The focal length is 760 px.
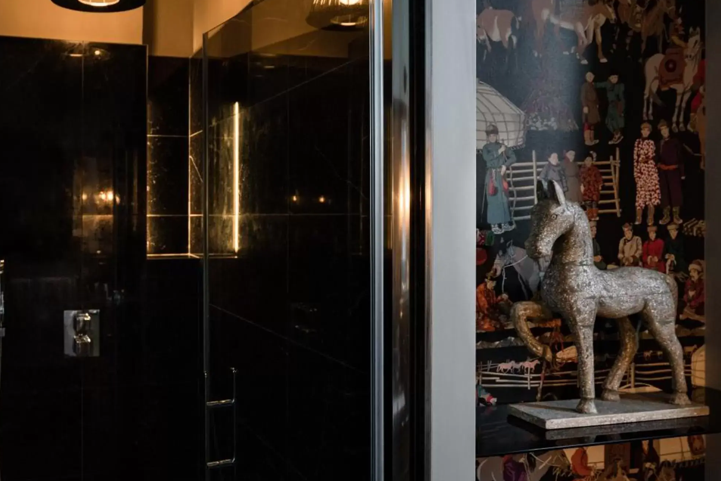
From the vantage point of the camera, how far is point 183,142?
9.05 feet

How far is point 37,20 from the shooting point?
8.36ft

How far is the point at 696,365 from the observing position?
1865 millimetres

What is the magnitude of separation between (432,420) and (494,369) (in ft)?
1.32

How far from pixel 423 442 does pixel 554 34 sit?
0.95 m

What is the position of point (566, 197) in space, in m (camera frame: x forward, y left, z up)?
(1.73, -0.45, 0.10)

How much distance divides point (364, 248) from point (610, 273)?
0.57 metres

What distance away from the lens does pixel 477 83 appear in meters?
1.60

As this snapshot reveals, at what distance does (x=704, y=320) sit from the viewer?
186 cm

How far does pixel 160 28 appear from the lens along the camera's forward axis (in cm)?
277

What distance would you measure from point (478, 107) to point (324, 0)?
1.47 ft

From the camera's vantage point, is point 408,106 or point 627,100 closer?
point 408,106

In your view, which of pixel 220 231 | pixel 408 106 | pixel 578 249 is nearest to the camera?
pixel 408 106

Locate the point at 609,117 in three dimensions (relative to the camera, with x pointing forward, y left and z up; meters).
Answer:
(1.78, -0.56, 0.28)

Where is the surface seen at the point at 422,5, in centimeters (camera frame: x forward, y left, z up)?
(130, -10, 40)

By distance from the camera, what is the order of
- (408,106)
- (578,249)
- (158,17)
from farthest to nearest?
(158,17)
(578,249)
(408,106)

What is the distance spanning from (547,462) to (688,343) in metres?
0.44

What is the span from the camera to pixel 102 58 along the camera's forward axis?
261 centimetres

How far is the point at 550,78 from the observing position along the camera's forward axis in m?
1.72

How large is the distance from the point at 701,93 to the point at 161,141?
174cm

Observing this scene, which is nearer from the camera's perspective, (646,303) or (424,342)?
(424,342)

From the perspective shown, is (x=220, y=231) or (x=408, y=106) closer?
(x=408, y=106)

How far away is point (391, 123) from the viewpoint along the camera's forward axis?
4.27 feet
